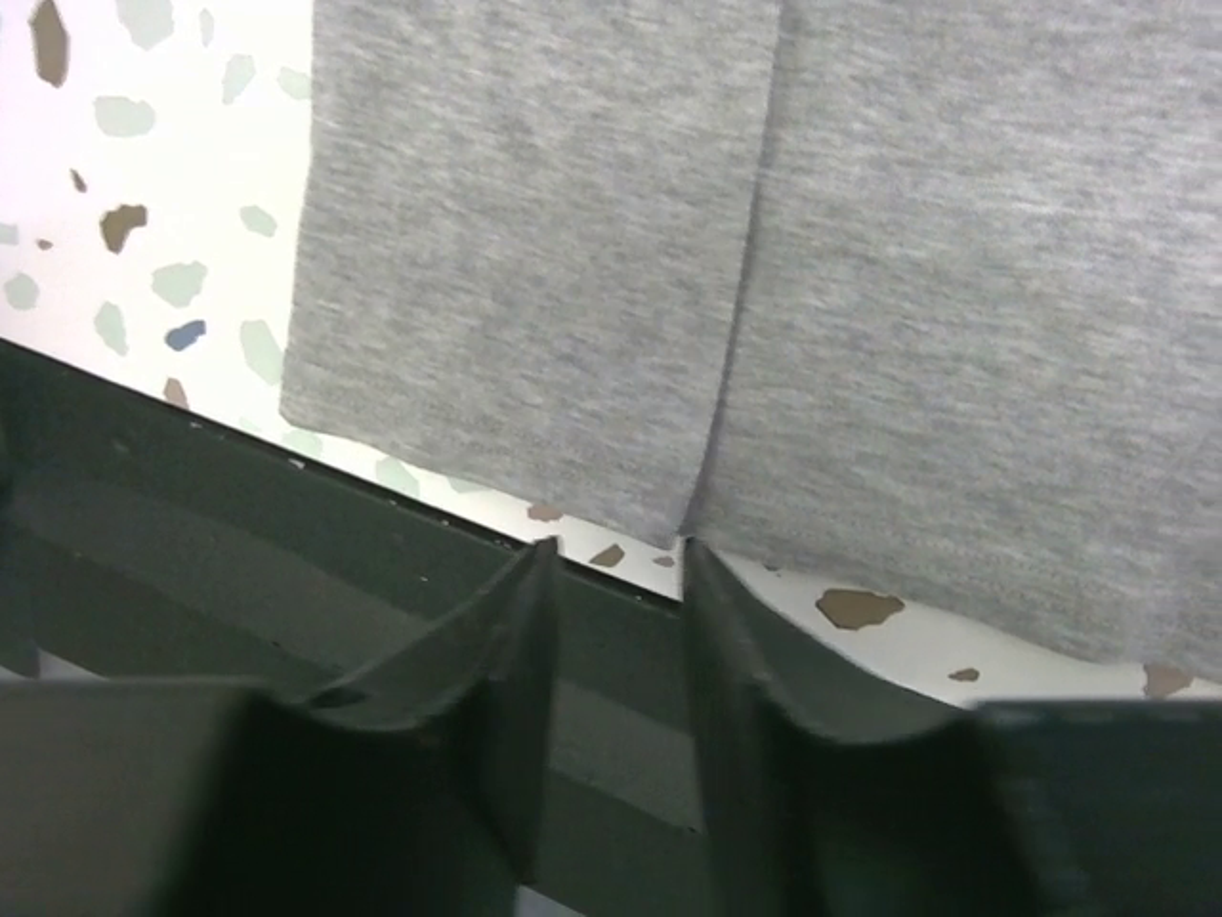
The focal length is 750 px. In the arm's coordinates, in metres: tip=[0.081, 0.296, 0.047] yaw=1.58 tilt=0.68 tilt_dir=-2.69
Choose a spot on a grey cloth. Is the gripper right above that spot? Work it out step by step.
Grey cloth: at (531, 176)
Going straight down, the gripper lands at: (669, 505)
Offset right in the image: about -0.032 m
Offset up in the image: about 0.075 m
Image right, in the arm's axes = (cos(yaw), sin(yaw)) = (cos(1.58), sin(1.58)) = (-0.009, 1.000)
Image up, in the arm's axes = (-sin(yaw), cos(yaw)) = (-1.000, -0.009)
Move = offset right * image right + offset up * image up = -0.032 * (-0.009, 1.000) + 0.075 * (-1.000, -0.009) = (-0.075, -0.033) m
Target = tip + move = (0.081, 0.296) + (-0.075, -0.033) = (0.006, 0.263) m
Length of the move = sqrt((-0.075)^2 + (-0.033)^2) = 0.082 m
Lined up (within 0.02 m)? 0.082 >= 0.02, so no
